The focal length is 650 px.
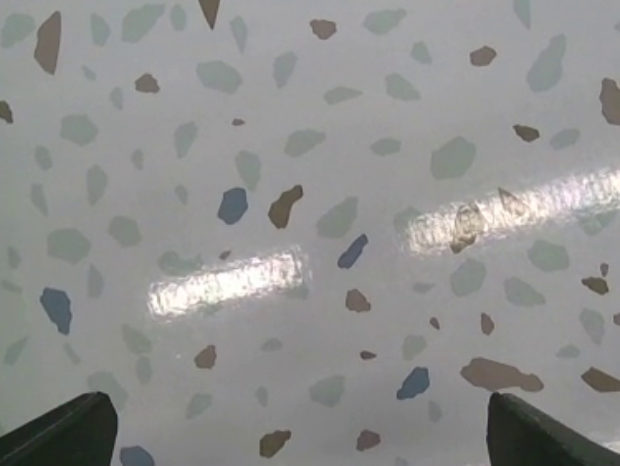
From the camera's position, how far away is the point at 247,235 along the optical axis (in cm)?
26.9

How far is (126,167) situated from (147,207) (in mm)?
20

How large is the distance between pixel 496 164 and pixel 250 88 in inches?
4.17

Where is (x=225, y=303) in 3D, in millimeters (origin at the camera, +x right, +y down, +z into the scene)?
(-35, 29, 267)

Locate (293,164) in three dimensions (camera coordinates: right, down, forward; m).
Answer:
(-0.007, -0.028, 0.270)

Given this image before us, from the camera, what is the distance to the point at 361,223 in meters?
0.262

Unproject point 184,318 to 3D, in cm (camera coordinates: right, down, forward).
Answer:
(-5.2, 3.6, 26.9)

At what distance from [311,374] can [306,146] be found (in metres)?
0.093

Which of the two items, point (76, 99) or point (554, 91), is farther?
point (76, 99)

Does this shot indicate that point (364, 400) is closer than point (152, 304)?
Yes

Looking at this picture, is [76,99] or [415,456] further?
[76,99]

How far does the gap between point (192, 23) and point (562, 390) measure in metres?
0.214

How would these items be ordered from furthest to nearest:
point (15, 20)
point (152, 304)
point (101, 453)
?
point (15, 20) > point (152, 304) > point (101, 453)

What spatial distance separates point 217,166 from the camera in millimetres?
276

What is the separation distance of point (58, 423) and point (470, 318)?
0.171 meters

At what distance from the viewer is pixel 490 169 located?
0.256 metres

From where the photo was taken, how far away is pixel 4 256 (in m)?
0.287

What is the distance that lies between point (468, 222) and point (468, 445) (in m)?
0.088

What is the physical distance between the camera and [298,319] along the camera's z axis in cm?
26.1

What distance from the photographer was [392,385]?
25.1 cm

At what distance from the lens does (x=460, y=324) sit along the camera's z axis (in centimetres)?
25.0

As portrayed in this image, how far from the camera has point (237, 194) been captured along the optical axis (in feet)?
0.894

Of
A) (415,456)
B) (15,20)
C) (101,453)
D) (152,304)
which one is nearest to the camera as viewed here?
(101,453)
